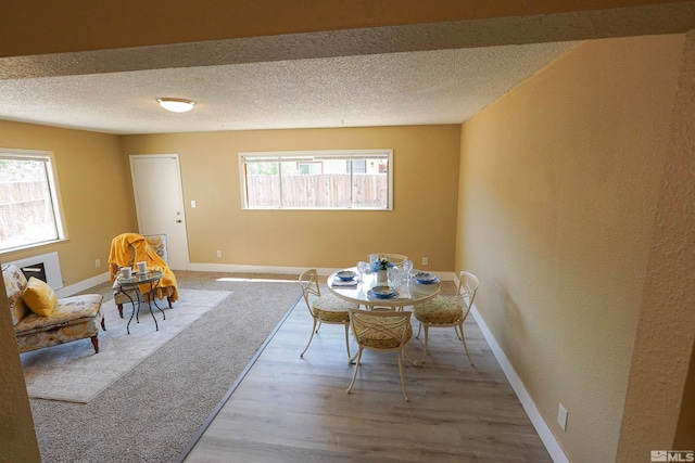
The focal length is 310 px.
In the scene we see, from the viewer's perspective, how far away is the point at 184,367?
2744 millimetres

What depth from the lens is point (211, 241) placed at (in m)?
5.42

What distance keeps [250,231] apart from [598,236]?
4.79 meters

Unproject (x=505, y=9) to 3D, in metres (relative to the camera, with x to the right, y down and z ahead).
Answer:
(0.37, -0.52, 0.71)

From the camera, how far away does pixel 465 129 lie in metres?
4.21

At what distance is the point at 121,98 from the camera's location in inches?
107

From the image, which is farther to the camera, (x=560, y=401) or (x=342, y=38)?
(x=560, y=401)

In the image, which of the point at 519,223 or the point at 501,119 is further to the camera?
the point at 501,119

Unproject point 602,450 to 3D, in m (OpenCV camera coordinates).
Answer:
(1.18, 1.01, 1.42)

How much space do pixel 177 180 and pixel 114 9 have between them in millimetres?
4987

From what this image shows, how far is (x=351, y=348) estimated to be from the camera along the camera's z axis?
3016mm

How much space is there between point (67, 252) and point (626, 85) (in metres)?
6.17

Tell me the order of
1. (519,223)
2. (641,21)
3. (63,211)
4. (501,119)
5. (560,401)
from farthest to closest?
(63,211) → (501,119) → (519,223) → (560,401) → (641,21)

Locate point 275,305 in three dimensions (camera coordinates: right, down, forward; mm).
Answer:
(-952, 974, 4039)

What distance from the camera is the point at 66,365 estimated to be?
277cm

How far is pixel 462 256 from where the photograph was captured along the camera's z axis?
438cm

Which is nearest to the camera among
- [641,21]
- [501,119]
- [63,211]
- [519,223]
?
[641,21]

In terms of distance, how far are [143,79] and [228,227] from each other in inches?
132

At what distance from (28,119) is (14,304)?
7.95 ft

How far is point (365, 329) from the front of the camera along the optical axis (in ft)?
7.73

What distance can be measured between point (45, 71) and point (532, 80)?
8.70ft

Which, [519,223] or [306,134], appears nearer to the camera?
[519,223]

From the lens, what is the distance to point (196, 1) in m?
0.81
